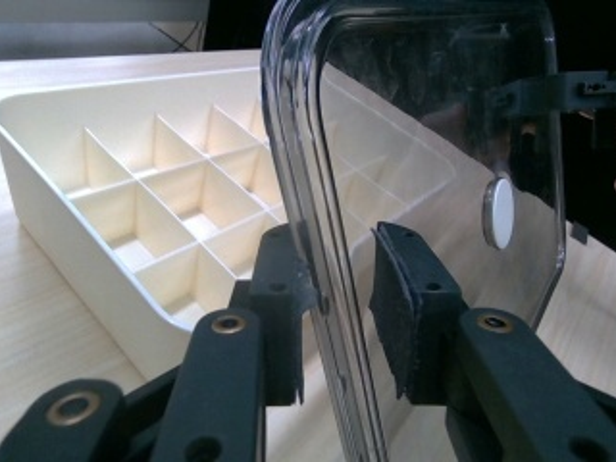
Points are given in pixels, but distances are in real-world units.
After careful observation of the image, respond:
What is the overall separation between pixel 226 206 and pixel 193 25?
6.175 feet

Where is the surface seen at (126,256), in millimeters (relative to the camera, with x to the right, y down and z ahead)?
(-120, 17, 272)

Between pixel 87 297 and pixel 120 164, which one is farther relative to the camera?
pixel 120 164

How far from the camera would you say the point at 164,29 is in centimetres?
183.8

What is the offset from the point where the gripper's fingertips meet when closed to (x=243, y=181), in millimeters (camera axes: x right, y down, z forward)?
(-61, -49, 235)

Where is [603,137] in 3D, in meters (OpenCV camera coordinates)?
(0.226, -0.072, 0.323)

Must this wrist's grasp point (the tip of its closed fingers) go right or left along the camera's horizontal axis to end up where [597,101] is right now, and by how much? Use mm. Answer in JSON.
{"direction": "right", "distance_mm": 192}

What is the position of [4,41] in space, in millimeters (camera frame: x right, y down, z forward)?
(-1070, -670, 1438)

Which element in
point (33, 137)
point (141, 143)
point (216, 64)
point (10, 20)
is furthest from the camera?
point (10, 20)

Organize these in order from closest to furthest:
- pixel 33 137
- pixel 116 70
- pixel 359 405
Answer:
pixel 359 405, pixel 33 137, pixel 116 70

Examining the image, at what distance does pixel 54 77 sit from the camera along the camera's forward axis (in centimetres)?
40.0

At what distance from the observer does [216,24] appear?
1.378 m

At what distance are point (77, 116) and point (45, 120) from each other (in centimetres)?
2.1

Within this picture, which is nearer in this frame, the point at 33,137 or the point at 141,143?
the point at 33,137

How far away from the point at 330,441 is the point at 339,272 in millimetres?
181

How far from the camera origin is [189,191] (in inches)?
12.06

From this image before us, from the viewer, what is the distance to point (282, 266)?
0.088 m

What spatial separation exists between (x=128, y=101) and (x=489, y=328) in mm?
296

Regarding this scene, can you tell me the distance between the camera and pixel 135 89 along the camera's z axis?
0.295 m

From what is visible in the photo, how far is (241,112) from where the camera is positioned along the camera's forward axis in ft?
1.310

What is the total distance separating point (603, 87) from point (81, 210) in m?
0.346

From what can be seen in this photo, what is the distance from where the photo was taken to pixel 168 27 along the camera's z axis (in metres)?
1.842

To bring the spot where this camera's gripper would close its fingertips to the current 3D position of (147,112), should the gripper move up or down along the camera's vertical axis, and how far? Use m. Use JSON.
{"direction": "up", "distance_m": 0.097}

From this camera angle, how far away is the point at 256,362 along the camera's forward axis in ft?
0.204

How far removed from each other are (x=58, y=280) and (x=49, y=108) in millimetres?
107

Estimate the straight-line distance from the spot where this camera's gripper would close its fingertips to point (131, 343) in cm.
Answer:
14.6

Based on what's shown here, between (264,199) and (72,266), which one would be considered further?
(264,199)
